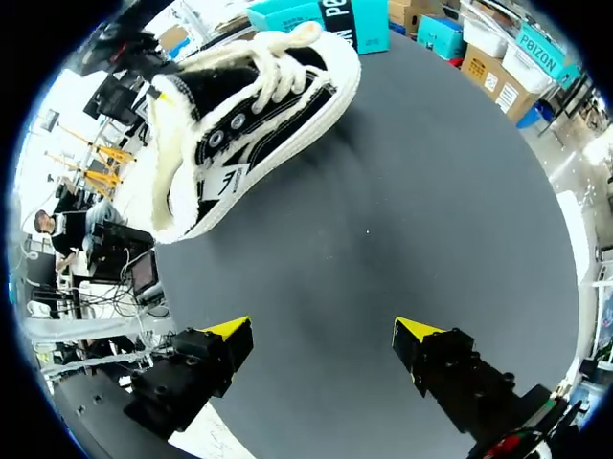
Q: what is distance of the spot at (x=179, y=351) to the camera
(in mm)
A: I'd estimate 64 mm.
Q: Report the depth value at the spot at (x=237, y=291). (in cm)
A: Estimated at 22.5 cm.
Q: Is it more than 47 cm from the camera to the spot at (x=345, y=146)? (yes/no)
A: No.
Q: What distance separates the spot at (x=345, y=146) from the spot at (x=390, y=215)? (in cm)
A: Around 10.5 cm.
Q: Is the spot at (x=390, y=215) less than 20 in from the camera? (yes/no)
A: Yes.
